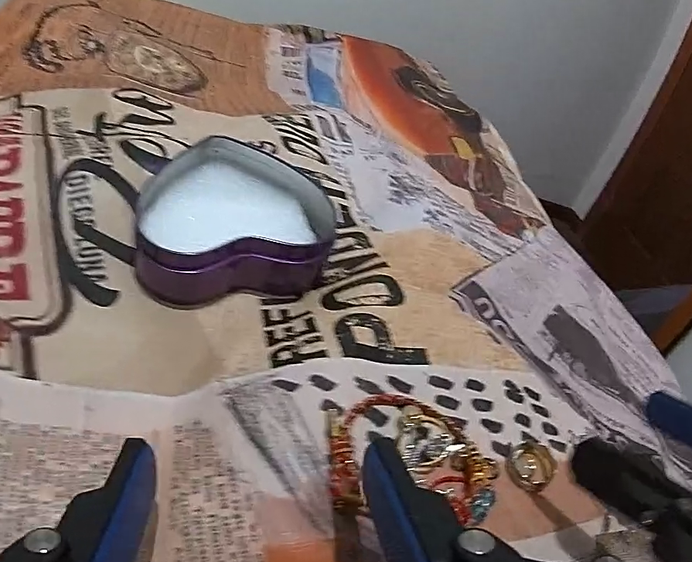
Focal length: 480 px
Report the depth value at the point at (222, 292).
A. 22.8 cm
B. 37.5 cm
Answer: A
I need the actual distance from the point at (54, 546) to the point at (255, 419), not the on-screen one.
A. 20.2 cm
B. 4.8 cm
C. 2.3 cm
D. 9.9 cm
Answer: D
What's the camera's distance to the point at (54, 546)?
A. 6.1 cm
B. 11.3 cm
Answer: A
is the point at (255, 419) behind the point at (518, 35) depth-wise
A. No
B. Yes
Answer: A
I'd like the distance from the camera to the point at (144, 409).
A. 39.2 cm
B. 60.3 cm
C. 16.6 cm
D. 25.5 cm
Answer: C
